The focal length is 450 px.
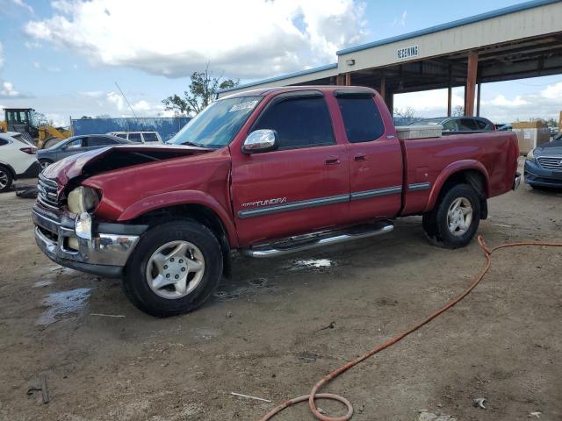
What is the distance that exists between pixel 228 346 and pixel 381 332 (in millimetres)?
1206

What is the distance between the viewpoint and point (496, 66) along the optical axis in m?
27.4

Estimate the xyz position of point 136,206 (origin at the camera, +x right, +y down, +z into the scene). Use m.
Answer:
(-1.15, -0.03, 3.58)

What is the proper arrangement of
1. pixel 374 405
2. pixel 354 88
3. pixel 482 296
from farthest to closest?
1. pixel 354 88
2. pixel 482 296
3. pixel 374 405

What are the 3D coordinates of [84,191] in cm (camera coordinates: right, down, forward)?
(-160, -15, 365)

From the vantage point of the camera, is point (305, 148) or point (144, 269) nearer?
point (144, 269)

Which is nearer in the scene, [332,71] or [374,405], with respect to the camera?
[374,405]

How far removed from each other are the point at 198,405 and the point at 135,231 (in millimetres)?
1517

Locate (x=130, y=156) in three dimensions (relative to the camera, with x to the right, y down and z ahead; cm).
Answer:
(-131, -47, 391)

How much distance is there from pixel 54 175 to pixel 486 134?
5201 millimetres

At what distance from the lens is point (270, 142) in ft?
13.1

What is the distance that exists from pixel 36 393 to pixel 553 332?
12.3 ft

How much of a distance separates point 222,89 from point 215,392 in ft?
112

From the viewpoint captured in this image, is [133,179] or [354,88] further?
[354,88]

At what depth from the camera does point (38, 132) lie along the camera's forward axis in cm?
2909

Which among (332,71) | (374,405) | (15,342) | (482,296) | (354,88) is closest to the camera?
(374,405)

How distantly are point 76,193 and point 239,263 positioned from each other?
2297mm

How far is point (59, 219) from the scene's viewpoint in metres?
3.83

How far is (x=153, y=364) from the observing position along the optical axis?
3.16 m

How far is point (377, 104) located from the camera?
205 inches

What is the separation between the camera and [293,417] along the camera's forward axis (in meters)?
2.57

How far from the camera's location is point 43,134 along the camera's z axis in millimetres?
27625

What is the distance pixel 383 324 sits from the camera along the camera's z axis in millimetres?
3717
